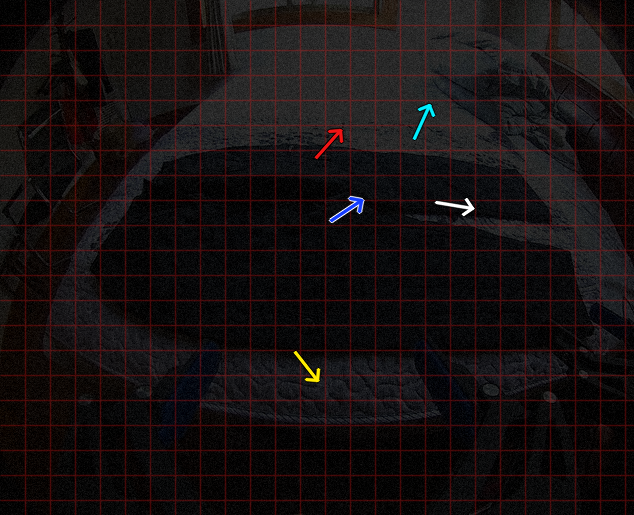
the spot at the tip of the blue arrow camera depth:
37.8 centimeters.
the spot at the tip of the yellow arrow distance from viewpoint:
25.0 centimeters.
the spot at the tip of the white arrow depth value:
39.4 centimeters.
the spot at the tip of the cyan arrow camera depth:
82.0 centimeters.
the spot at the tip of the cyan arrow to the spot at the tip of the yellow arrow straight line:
114.8 centimeters.
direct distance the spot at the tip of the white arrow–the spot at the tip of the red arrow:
42.5 centimeters.
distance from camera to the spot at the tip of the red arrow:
61.4 centimeters.
